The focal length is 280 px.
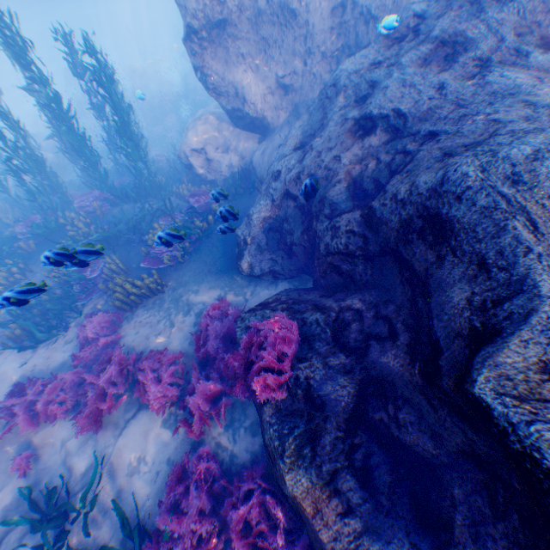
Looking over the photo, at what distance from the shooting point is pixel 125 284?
306 inches

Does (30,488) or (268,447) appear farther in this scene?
(30,488)

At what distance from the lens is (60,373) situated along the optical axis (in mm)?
6426

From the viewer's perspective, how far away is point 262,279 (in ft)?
23.4

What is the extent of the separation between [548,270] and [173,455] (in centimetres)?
605

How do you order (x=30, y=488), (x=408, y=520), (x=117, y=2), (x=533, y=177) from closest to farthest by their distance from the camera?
(x=533, y=177)
(x=408, y=520)
(x=30, y=488)
(x=117, y=2)

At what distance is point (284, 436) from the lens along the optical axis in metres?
3.71

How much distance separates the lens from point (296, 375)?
3.98m

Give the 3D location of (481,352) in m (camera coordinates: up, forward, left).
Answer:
(-0.71, 2.52, -1.89)

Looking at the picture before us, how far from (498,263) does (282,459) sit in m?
3.41

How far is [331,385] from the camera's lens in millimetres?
3990

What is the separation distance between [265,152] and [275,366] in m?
8.18

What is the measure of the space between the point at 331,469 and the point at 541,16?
26.9 ft

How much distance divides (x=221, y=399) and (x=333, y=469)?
257 centimetres

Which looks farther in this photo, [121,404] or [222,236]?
[222,236]

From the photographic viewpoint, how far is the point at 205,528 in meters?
4.16

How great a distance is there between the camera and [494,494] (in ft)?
9.07

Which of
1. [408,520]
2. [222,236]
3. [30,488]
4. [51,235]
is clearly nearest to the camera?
[408,520]

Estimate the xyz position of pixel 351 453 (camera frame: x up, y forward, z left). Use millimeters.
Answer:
(-2368, 3652, -1022)

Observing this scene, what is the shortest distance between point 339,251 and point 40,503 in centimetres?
722

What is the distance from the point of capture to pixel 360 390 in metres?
4.06

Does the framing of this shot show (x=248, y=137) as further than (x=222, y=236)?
Yes

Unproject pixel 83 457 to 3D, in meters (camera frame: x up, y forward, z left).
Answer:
(-3.63, 5.46, 3.80)
